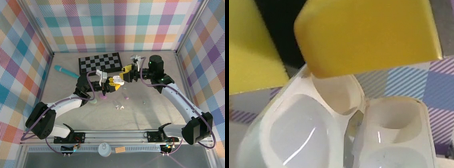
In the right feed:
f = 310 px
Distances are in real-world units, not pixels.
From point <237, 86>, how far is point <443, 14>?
Close to 8 cm.

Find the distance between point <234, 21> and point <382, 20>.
Around 7 cm, point to point.

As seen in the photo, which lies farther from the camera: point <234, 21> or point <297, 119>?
Point <234, 21>.

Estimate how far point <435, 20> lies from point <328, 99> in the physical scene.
It's about 3 cm.

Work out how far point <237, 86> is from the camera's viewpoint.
The depth is 12 cm.

